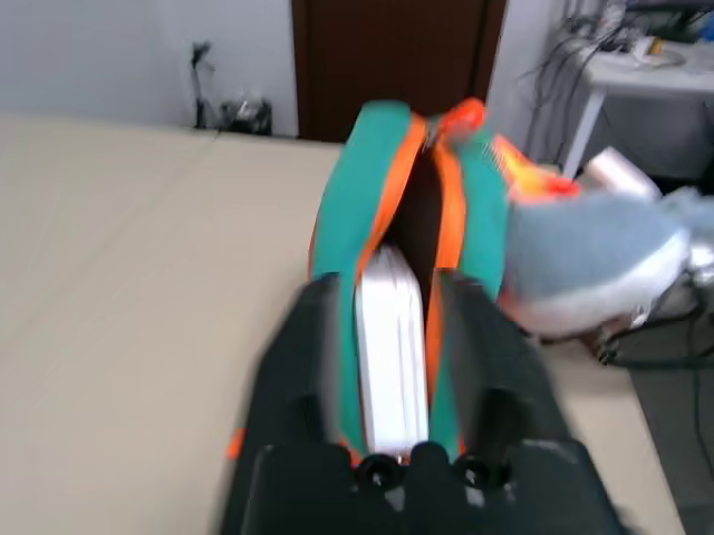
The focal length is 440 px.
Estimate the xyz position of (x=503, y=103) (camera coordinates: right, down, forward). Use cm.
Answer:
(70.4, -81.9, 211.8)

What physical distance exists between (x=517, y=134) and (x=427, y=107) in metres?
0.466

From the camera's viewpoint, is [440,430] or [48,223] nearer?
[440,430]

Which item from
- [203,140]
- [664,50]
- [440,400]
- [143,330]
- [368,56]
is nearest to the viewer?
[440,400]

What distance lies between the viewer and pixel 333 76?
2.212m

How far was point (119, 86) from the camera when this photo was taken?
6.618 feet

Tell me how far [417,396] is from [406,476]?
6.11 inches

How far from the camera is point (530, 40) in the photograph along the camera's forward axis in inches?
75.71

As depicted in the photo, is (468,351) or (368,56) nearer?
(468,351)

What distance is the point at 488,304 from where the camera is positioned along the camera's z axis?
0.331 ft

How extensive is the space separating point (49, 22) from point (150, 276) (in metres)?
1.689

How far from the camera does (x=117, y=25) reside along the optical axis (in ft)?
6.261

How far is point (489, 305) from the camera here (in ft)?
0.329

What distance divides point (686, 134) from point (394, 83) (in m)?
1.413

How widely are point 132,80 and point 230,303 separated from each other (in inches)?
82.66

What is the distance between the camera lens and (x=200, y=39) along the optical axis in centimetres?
220.8

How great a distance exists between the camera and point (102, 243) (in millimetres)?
527

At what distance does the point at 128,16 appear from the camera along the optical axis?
195.5cm

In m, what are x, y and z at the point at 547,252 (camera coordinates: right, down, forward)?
(0.087, -0.009, 0.203)

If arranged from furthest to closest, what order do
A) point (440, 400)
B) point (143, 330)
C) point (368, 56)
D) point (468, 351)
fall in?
point (368, 56) → point (143, 330) → point (440, 400) → point (468, 351)

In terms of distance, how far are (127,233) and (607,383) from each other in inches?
22.06

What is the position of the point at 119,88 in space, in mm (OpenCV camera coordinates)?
(-1105, -853, 2020)

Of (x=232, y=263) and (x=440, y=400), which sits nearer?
(x=440, y=400)
